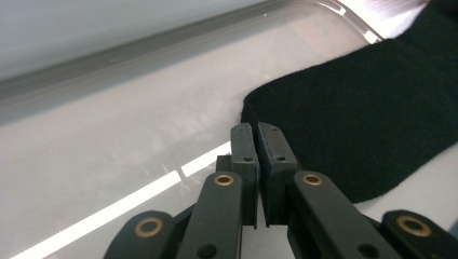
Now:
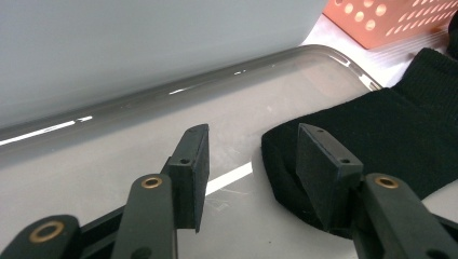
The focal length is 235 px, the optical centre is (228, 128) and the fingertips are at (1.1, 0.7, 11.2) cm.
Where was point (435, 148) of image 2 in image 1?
[442, 103]
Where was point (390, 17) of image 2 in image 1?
out of view
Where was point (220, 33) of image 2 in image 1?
out of view
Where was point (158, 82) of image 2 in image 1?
[122, 40]
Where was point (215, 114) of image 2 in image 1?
[187, 79]
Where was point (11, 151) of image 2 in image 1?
out of view
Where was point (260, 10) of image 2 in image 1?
out of view
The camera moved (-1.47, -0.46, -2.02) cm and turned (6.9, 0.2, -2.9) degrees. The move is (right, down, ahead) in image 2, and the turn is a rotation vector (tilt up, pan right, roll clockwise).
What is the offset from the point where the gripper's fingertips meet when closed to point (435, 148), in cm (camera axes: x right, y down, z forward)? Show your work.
Match in image 1: (442, 103)
Lens distortion: small
Without the rotation = (442, 103) rotated by (-6.9, -0.2, 2.9) degrees = (440, 142)
Disparity in y = 142 - 148 = -6 px, too small to triangulate
Depth by eye ≈ 17.1 cm
Right of the camera ≈ 15.3 cm
Down from the camera ≈ 1.4 cm
Offset = (right, down, depth) - fingertips = (15.3, 1.4, 17.1) - (1.1, 0.7, 11.2) = (14.2, 0.7, 5.9) cm
Between the fingers? no
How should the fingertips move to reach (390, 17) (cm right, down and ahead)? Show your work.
Match in image 1: out of view, so can't triangulate
Depth by eye ≈ 21.3 cm
Right of the camera ≈ 14.9 cm
Down from the camera ≈ -10.2 cm
Offset = (right, down, depth) - fingertips = (14.9, -10.2, 21.3) - (1.1, 0.7, 11.2) = (13.8, -10.9, 10.1) cm
Between the fingers? no
